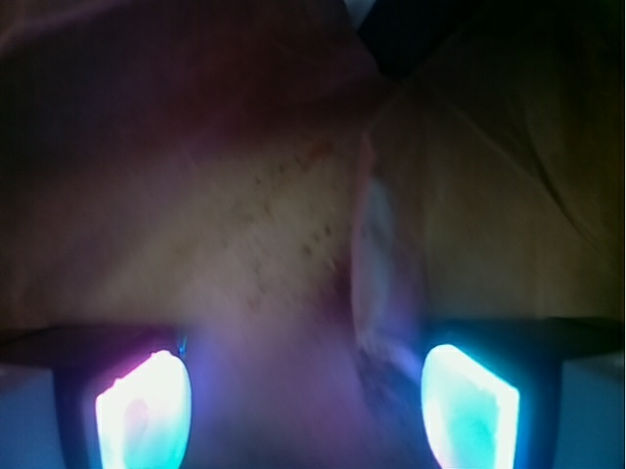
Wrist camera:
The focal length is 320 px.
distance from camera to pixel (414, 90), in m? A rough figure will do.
about 0.06 metres
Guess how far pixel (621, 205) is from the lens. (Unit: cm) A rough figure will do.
about 6 centimetres
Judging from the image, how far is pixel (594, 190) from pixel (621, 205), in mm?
about 8 millimetres
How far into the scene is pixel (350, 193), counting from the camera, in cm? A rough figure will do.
about 6 centimetres
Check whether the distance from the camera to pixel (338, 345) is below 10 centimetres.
yes
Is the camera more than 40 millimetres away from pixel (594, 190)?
yes
